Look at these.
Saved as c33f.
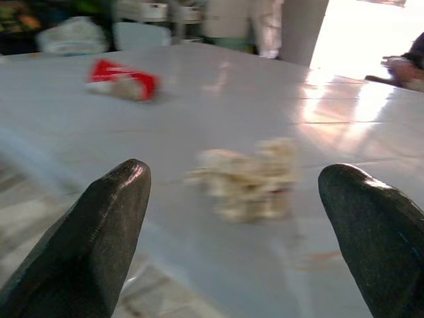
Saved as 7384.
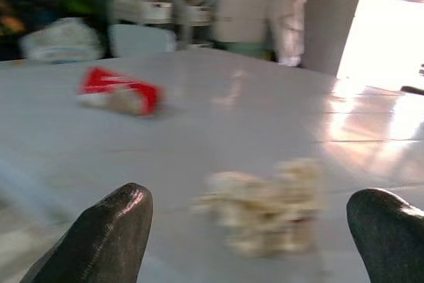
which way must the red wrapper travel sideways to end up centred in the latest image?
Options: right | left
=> right
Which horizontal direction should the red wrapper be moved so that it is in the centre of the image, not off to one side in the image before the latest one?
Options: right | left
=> right
